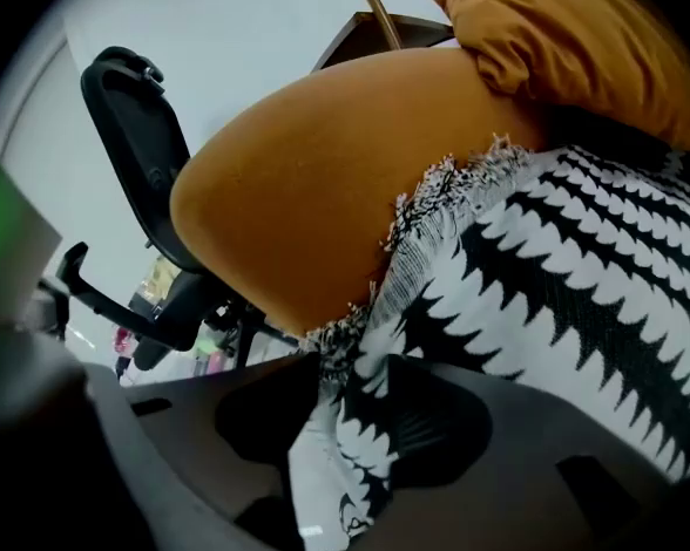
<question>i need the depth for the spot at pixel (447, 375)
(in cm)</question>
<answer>6.0 centimetres.</answer>
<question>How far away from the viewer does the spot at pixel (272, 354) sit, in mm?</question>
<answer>702 millimetres.</answer>
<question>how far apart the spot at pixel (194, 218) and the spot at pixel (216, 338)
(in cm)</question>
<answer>102.6 centimetres.</answer>
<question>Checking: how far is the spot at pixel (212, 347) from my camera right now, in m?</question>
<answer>0.802 metres.</answer>
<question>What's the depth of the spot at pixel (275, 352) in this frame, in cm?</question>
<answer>70.6 centimetres.</answer>
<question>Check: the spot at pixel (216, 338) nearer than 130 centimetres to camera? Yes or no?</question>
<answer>Yes.</answer>
